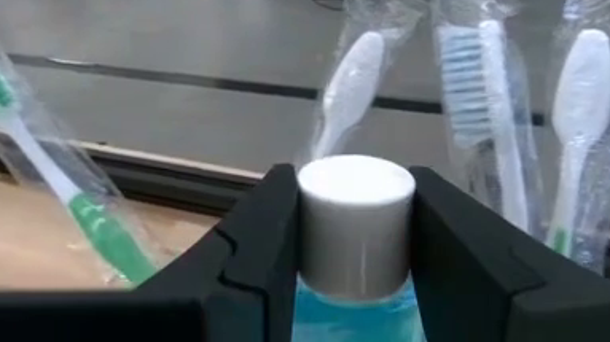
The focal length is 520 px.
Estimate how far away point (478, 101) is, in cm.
13.9
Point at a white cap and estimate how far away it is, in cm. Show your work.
Pixel: (357, 186)
Endpoints: (356, 156), (356, 301)
Apparent size = 301 - 156 = 145 px
Physical size ~ 2.7 cm
Depth = focal length * physical size / apparent size = 520 * 2.7 / 145 = 9.7 cm
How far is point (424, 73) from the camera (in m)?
2.110
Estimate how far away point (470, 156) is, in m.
0.141
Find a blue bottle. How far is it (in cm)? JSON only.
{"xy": [357, 341], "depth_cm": 9.7}
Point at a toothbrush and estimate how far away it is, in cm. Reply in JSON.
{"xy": [583, 99], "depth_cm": 14.0}
